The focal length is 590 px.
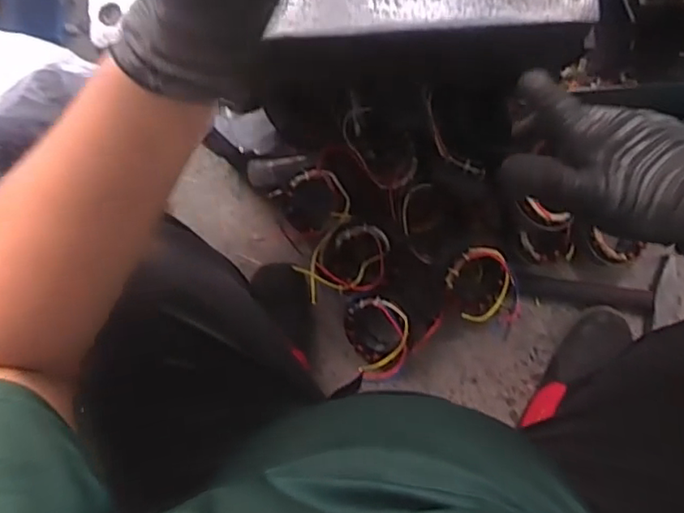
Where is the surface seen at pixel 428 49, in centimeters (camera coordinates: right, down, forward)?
(12.0, -28.5, 80.8)

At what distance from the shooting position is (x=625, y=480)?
0.52 meters

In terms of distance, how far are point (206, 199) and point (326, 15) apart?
509 millimetres

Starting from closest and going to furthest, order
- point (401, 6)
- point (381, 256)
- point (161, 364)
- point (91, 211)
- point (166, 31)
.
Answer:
point (166, 31), point (91, 211), point (161, 364), point (401, 6), point (381, 256)

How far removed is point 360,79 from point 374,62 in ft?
0.11

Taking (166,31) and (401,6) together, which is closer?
(166,31)

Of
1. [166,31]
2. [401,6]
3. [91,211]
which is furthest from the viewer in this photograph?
[401,6]

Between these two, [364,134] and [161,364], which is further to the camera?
[364,134]

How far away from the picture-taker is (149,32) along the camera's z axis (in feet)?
0.98

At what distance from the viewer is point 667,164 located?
1.180 ft

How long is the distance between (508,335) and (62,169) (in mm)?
750

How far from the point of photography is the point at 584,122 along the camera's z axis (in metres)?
0.39

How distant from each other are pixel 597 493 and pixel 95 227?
0.48 metres

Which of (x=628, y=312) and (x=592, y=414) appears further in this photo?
(x=628, y=312)

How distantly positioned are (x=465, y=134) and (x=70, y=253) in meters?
0.60

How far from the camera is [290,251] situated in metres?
0.94

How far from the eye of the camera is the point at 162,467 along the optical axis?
487 mm

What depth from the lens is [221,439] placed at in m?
0.50

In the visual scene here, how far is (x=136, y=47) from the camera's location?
0.996ft

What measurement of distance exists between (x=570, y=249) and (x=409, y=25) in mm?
499

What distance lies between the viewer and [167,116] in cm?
33.5

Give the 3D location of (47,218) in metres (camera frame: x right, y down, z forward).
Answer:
(-0.168, -0.022, 0.340)

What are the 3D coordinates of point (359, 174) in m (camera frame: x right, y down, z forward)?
(0.025, -0.119, 0.853)
